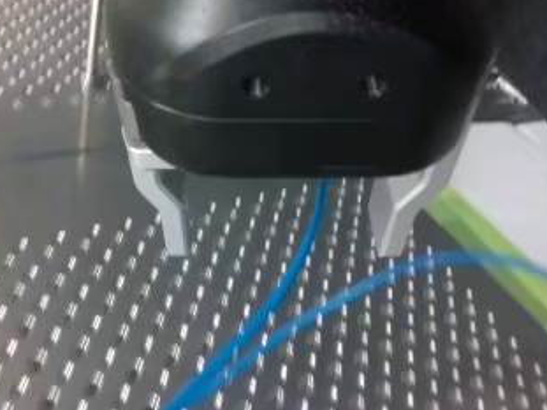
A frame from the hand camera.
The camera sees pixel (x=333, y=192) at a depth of 40.9 centimeters.
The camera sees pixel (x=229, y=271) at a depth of 31.8 centimeters.
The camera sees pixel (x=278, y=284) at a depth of 32.4 centimeters.
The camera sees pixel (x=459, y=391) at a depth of 30.8 centimeters.
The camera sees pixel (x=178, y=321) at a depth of 28.2 centimeters.
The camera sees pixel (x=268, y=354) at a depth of 28.6 centimeters.
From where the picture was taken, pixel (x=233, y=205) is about 36.3 centimeters away.
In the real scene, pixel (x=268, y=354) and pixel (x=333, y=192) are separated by 16.0 centimeters, point to point.
